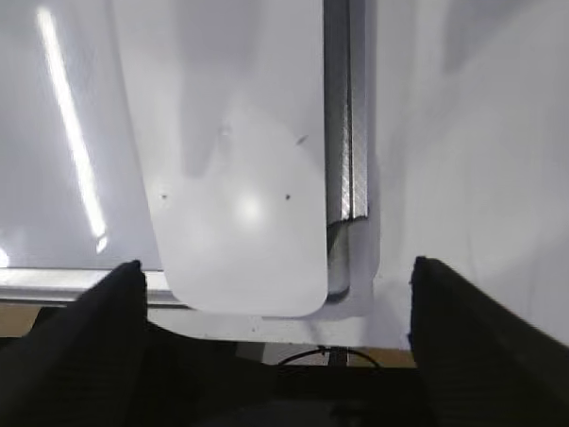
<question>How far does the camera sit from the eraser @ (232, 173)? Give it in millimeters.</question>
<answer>about 151 mm</answer>
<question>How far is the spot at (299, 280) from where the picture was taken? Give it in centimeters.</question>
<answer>about 17.0 cm</answer>
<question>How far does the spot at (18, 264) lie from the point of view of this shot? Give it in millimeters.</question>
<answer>about 232 mm</answer>
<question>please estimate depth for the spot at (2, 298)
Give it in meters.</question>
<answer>about 0.232 m</answer>
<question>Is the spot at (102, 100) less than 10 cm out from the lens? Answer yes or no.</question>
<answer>no</answer>
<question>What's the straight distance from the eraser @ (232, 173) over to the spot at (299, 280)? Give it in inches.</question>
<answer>about 1.9 in</answer>
